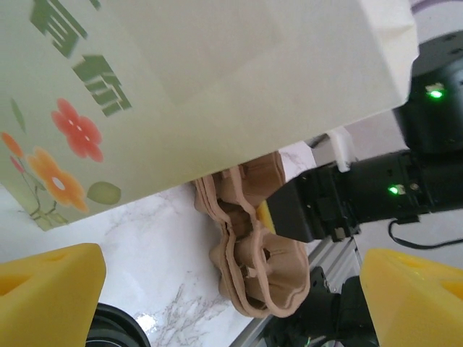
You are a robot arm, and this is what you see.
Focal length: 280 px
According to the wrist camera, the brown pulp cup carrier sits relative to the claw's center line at 15.1 centimeters down.
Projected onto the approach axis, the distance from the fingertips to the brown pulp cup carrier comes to 13.5 centimeters.
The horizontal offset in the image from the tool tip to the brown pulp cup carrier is 2.9 centimeters to the right.
